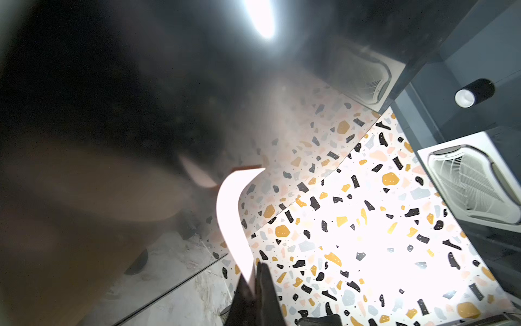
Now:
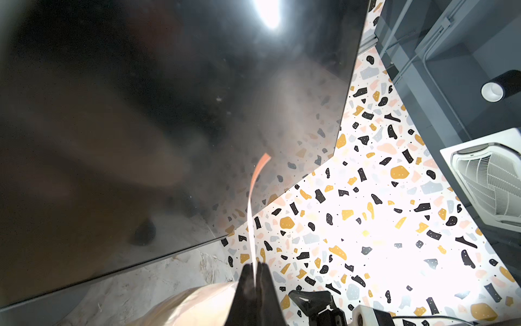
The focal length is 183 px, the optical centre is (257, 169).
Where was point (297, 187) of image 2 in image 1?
[292, 195]
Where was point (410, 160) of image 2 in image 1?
[400, 167]
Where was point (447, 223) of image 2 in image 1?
[434, 227]
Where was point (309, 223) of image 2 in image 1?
[305, 231]
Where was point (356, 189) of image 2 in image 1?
[349, 196]
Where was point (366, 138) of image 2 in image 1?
[359, 145]
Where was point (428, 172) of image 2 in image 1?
[417, 178]
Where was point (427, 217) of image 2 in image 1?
[417, 221]
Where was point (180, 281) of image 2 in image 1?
[175, 304]
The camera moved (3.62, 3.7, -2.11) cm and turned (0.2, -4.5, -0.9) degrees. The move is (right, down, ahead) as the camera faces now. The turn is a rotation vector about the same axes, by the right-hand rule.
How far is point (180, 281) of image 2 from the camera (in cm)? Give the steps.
In image 1: (175, 304)
Lens distortion: small, but non-square pixels can throw off triangulation
Estimated depth ≈ 54.2 cm
